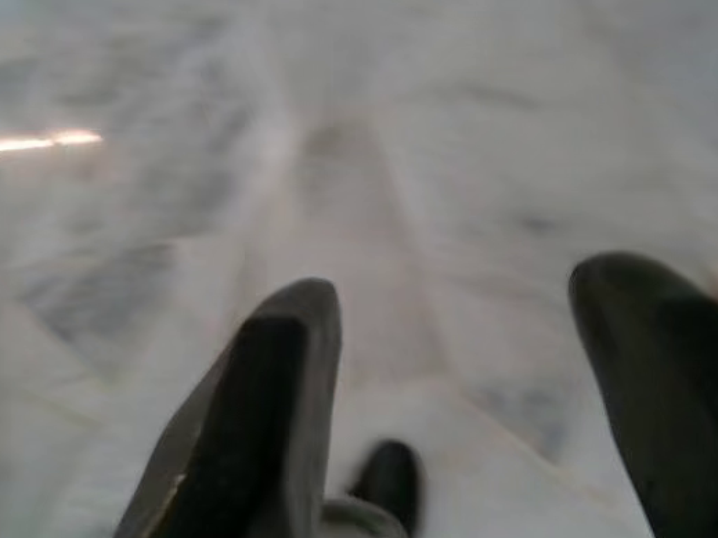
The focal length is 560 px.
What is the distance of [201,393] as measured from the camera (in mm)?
64

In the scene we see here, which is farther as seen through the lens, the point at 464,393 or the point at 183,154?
the point at 183,154

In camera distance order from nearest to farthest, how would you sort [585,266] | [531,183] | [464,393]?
[585,266]
[464,393]
[531,183]

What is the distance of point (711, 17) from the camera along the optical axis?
80.2cm

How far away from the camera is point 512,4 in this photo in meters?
0.816

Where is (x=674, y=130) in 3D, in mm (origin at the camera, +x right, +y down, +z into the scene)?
(452, -198, 786)

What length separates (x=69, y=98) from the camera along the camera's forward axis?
2.775 feet

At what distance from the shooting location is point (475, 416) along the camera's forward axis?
0.615 meters

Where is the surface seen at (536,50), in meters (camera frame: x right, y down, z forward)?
(0.258, -0.317, 0.807)

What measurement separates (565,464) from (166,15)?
2.673 feet

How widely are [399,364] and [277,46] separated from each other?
0.493 metres

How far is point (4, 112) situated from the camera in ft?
2.828

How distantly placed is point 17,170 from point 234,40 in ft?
1.221

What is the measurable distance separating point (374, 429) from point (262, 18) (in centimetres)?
60.2

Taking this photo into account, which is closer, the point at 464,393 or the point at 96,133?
the point at 464,393

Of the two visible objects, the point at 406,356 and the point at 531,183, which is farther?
the point at 531,183

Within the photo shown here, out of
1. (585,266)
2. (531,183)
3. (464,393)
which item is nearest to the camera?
(585,266)

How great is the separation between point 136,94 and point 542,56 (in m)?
0.593

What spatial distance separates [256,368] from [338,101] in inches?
30.67

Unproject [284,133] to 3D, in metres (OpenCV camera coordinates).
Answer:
(-0.103, -0.190, 0.795)

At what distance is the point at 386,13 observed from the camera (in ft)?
2.698

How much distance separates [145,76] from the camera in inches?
32.78

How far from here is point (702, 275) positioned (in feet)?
2.339
